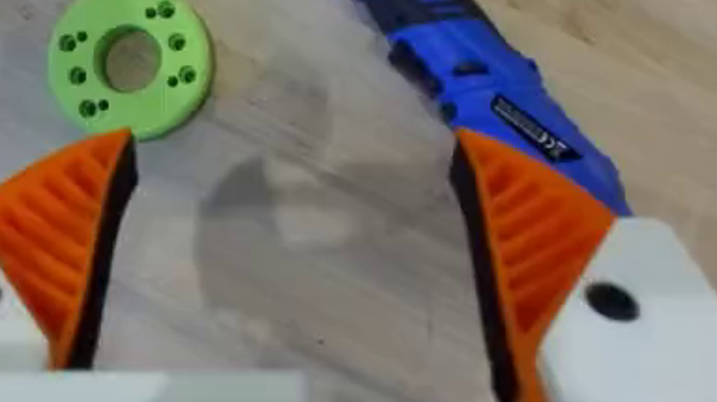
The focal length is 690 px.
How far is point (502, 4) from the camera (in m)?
0.383
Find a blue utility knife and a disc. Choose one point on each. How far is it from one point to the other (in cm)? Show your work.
Blue utility knife: pixel (472, 79), depth ≈ 32.3 cm
Disc: pixel (128, 62), depth ≈ 38.5 cm
Gap in the image plane ≈ 17.6 cm
Depth gap = 38.5 - 32.3 = 6.2 cm
Total distance = √(gap in the image plane² + depth gap²) = √(17.6² + 6.2²) = 18.7 cm
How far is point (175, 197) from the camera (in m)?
0.379
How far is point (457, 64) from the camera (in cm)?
32.7
